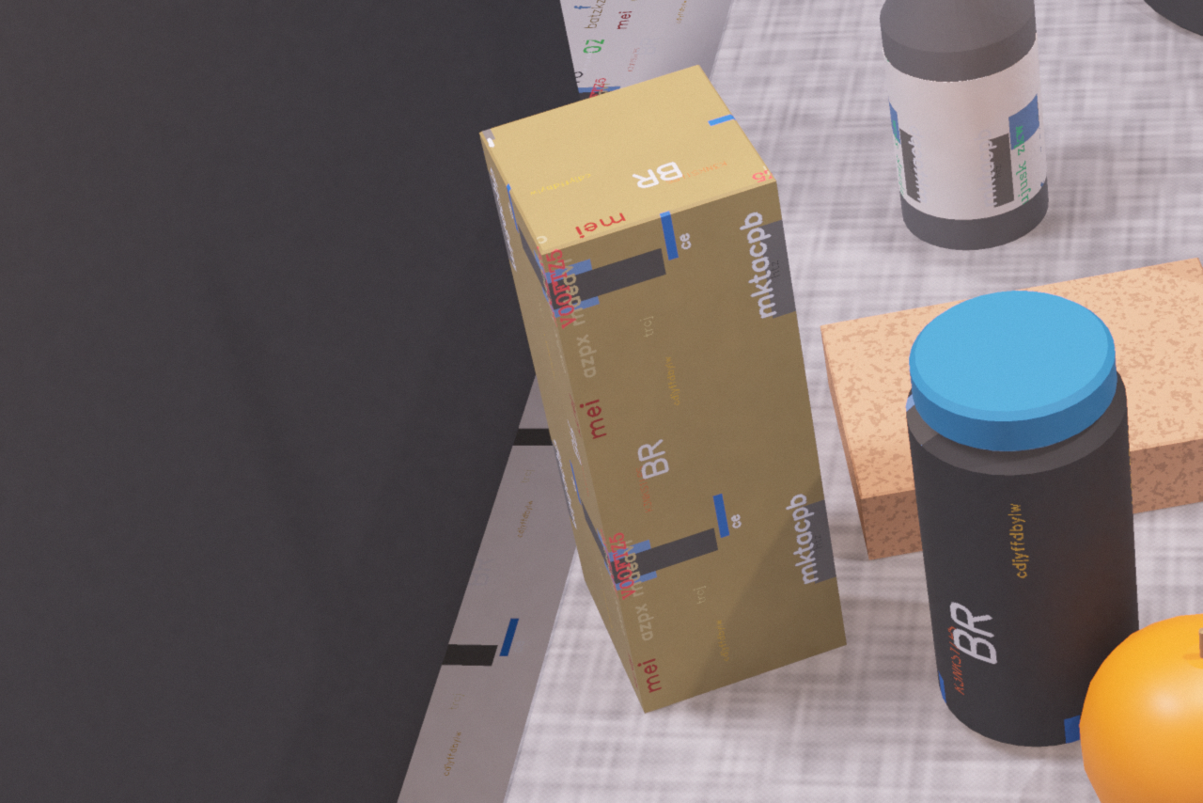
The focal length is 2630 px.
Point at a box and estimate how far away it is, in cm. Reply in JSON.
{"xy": [671, 381], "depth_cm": 78.7}
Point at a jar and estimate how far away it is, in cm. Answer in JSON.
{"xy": [1022, 509], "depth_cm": 75.6}
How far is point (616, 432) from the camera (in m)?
0.793
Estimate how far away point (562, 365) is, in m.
0.782
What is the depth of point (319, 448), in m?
1.583
